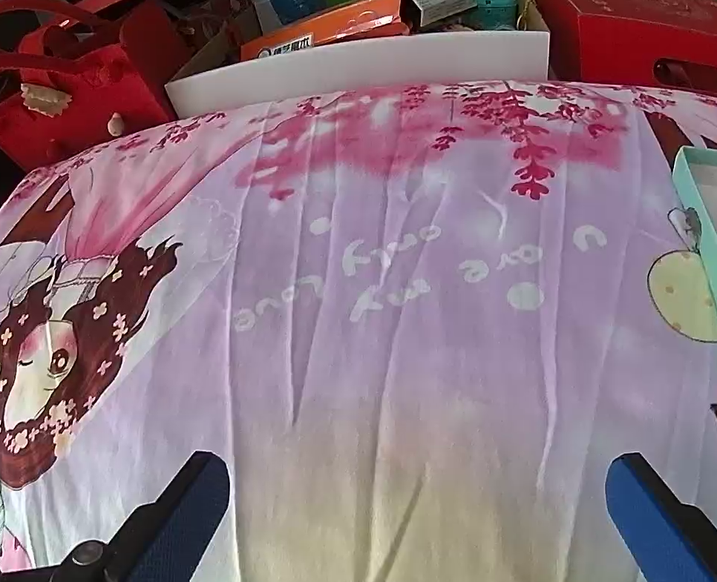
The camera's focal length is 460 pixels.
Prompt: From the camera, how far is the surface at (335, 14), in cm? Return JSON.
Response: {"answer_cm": 40.4}

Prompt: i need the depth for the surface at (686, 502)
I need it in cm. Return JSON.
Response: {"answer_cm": 13.7}

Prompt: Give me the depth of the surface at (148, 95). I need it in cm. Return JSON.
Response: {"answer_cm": 43.3}

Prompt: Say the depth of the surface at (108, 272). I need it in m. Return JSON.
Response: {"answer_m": 0.305}

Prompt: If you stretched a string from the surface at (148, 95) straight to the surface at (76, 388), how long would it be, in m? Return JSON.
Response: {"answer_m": 0.337}

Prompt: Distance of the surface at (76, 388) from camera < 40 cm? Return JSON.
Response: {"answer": true}

